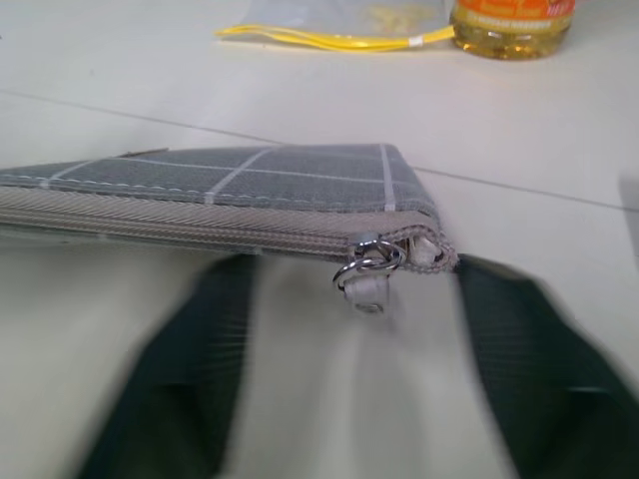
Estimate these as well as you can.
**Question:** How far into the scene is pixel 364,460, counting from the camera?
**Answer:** About 13 centimetres

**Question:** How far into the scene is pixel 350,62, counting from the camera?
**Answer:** About 36 centimetres

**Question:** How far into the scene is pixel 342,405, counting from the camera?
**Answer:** About 15 centimetres

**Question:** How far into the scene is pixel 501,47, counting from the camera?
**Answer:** About 34 centimetres

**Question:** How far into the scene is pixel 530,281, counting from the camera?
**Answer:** About 8 centimetres

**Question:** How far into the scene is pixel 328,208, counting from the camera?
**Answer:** About 9 centimetres

